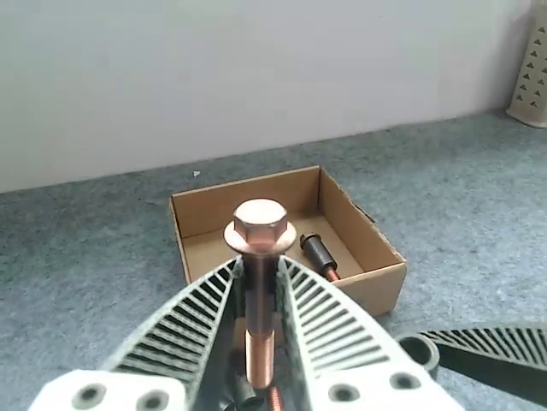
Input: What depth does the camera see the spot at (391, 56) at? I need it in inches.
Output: Approx. 19.9 in.
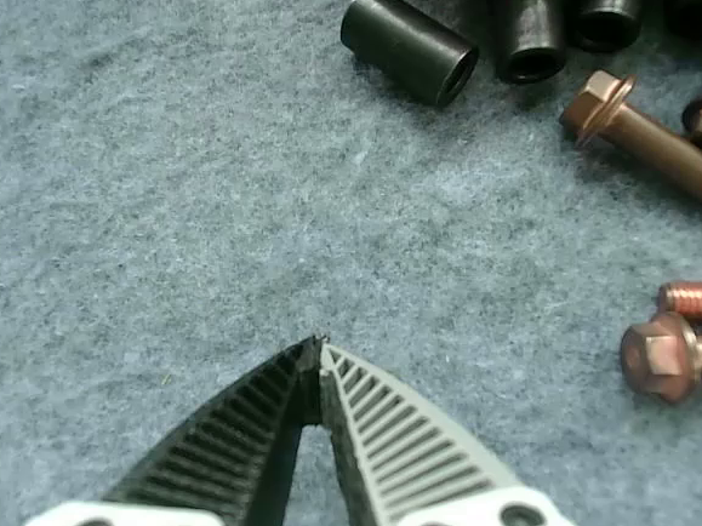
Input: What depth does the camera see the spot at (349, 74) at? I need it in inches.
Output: Approx. 6.2 in.
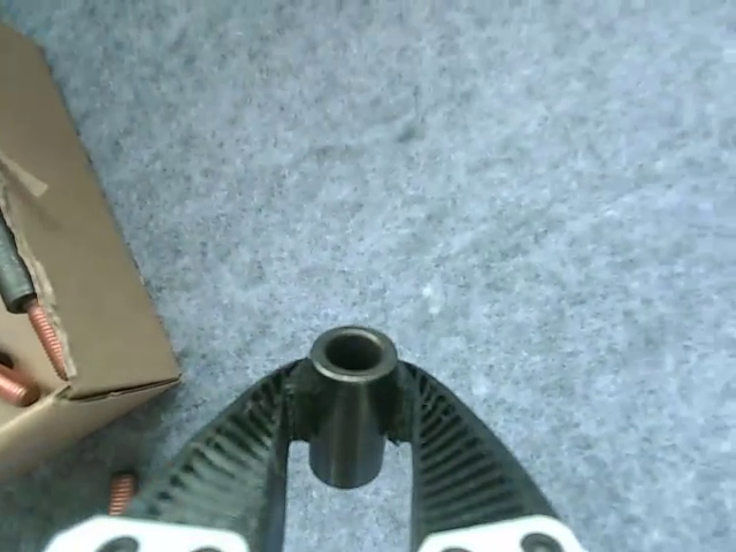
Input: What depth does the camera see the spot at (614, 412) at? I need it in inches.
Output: Approx. 5.9 in.
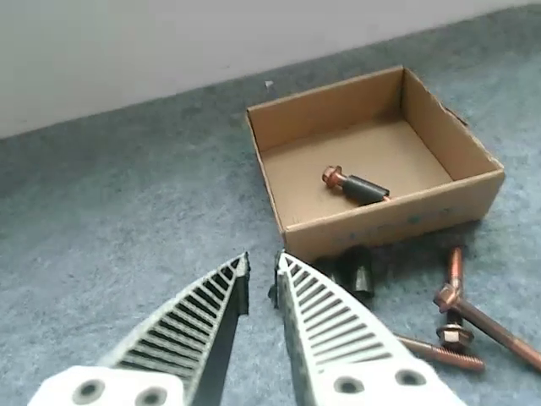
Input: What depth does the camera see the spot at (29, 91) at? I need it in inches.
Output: Approx. 17.9 in.
